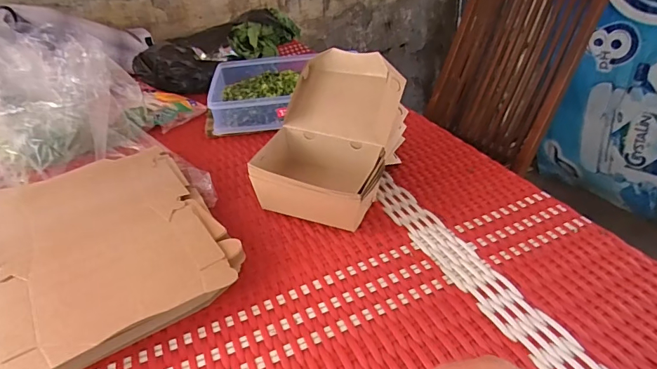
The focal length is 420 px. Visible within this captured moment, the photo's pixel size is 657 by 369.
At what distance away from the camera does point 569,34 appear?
104.9cm

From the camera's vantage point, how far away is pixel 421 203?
52.6 centimetres

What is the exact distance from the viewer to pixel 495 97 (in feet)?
4.047

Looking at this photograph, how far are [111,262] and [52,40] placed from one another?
0.468 metres

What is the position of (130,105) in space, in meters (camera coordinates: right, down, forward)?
(-0.342, -0.136, 0.727)

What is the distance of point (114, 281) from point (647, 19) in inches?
59.88

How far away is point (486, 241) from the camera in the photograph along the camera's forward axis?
0.457 metres

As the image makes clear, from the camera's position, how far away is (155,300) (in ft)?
1.259

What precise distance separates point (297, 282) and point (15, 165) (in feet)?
1.654

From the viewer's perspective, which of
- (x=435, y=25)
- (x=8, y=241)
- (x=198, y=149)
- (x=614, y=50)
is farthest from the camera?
(x=435, y=25)

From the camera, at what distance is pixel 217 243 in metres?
0.444

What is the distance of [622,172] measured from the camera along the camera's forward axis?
4.898 feet

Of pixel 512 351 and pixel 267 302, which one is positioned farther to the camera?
pixel 267 302

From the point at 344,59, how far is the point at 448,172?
0.206m

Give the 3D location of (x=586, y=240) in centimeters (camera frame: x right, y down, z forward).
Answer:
(27.2, 6.0, 44.4)

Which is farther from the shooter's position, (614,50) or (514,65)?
(614,50)

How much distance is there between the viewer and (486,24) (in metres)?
1.248

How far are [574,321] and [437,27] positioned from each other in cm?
142.7

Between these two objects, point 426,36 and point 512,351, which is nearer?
point 512,351

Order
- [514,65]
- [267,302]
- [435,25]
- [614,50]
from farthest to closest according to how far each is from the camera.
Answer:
1. [435,25]
2. [614,50]
3. [514,65]
4. [267,302]

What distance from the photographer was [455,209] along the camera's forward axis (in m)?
0.510

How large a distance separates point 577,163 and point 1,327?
1787 millimetres

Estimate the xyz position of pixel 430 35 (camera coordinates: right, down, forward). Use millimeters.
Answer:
(389, -568, 1604)
